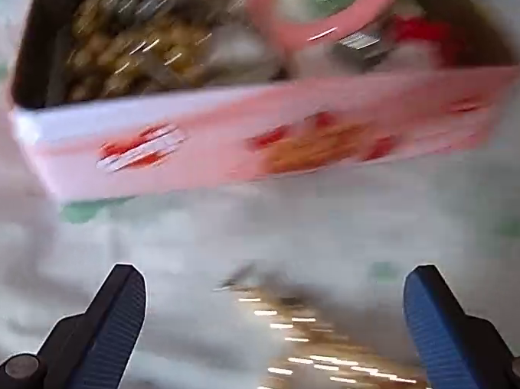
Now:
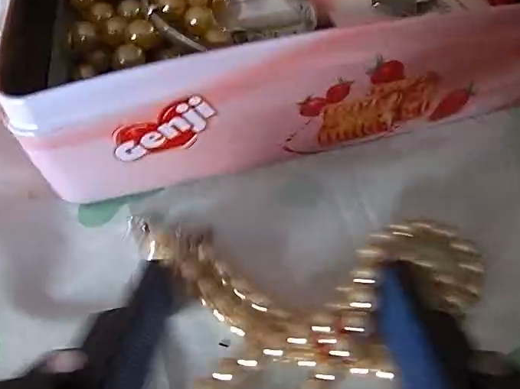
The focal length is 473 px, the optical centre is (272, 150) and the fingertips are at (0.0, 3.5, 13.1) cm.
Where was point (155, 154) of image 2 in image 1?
[131, 168]
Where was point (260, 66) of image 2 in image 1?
[221, 106]
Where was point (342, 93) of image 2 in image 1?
[288, 134]
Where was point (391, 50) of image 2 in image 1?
[332, 102]
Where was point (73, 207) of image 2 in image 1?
[61, 205]
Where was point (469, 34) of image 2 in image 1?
[403, 92]
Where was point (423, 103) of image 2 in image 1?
[359, 145]
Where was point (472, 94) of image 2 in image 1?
[404, 140]
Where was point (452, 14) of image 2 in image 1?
[391, 73]
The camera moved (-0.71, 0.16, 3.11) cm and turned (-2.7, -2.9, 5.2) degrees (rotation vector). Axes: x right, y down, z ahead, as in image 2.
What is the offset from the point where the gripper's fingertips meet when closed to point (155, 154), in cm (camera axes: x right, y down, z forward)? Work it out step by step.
Match in image 1: (131, 168)
Lens distortion: small
Without the rotation = (131, 168) rotated by (2.7, 2.9, -5.2) degrees = (158, 157)
Shift in x = 158 - 155 = 3 px, too small to triangulate
Depth by eye ≈ 12.7 cm
Right of the camera = (x - centre x) × depth / focal length = (155 - 272) × 12.7 / 473 = -3.1 cm
Down from the camera = (y - centre y) × depth / focal length = (154 - 150) × 12.7 / 473 = 0.1 cm
Offset = (right, down, depth) - fingertips = (-3.1, 0.1, 12.7) - (0.0, 3.5, 13.1) = (-3.1, -3.4, -0.4) cm
If I closed now, would that point be between the fingertips? no
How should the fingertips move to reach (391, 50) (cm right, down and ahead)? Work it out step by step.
Match in image 1: (332, 102)
Lens distortion: too large to triangulate
Depth by eye ≈ 11.9 cm
Right of the camera = (x - centre x) × depth / focal length = (391 - 272) × 11.9 / 473 = 3.0 cm
Down from the camera = (y - centre y) × depth / focal length = (50 - 150) × 11.9 / 473 = -2.5 cm
Offset = (right, down, depth) - fingertips = (3.0, -2.5, 11.9) - (0.0, 3.5, 13.1) = (3.0, -6.0, -1.2) cm
If I closed now, would that point be between the fingertips? no
